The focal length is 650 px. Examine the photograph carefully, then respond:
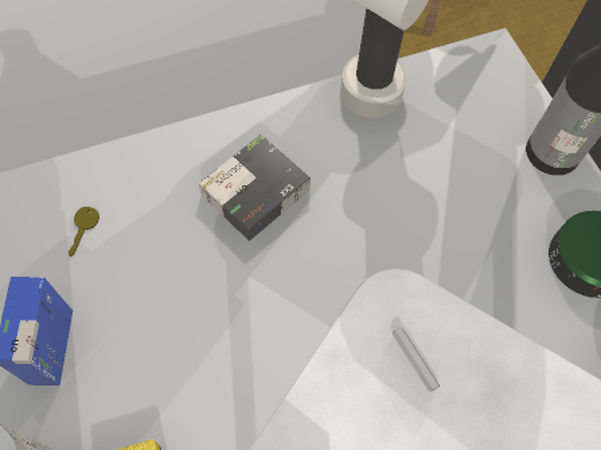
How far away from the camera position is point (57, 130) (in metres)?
1.086

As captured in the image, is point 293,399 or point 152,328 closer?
point 293,399

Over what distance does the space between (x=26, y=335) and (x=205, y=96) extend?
2.300ft

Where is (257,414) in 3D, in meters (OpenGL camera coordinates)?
(-0.040, -0.174, -0.585)

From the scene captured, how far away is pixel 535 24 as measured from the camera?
1.811 metres

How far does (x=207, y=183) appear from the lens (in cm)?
66.7

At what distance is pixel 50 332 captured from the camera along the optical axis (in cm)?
56.6

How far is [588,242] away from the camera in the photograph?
0.637 meters

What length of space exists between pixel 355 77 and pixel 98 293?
360 mm

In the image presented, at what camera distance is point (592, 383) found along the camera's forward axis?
1.223 ft

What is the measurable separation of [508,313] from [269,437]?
0.363 m

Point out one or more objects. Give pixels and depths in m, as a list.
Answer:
- bottle [588,100]: 0.609 m
- box [254,187]: 0.666 m

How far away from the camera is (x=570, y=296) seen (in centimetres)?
64.8

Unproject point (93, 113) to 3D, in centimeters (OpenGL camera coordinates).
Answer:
(-34.4, 18.5, -108.3)

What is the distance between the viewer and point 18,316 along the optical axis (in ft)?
1.752

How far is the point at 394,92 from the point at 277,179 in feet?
0.548
